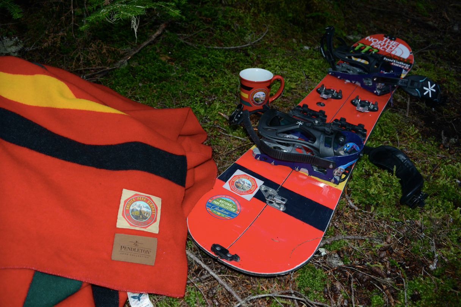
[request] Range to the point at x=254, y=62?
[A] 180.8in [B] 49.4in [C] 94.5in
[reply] [B] 49.4in
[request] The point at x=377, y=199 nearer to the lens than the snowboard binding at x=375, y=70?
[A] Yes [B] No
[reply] [A] Yes
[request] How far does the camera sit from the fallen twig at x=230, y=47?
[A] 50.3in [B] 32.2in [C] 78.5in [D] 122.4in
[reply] [A] 50.3in
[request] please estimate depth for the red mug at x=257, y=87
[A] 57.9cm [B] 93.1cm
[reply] [B] 93.1cm
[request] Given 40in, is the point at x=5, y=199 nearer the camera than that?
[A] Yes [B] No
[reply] [A] Yes
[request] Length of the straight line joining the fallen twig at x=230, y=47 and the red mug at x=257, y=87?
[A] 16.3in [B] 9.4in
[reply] [A] 16.3in
